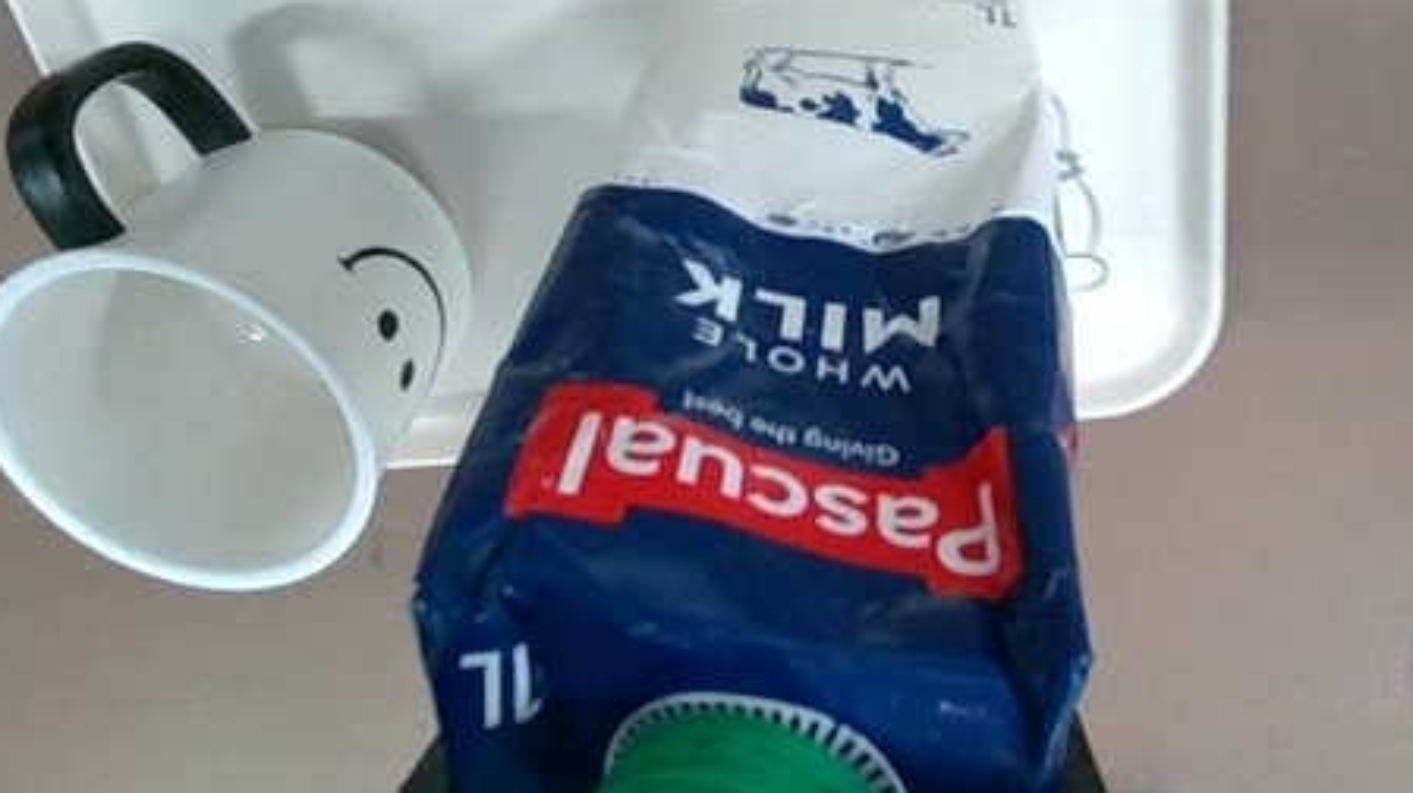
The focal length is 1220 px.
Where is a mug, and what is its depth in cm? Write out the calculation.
Position in the image: (212, 401)
Endpoints: (79, 539), (283, 130)
Span in pixels = sqrt((283 - 79)**2 + (539 - 130)**2) = 457 px
Actual span ~ 11.2 cm
Distance from the camera = focal length * actual span / span in pixels = 1220 * 11.2 / 457 = 29.9 cm
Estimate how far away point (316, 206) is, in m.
0.296
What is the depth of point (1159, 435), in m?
0.369
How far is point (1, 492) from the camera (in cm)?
41.1
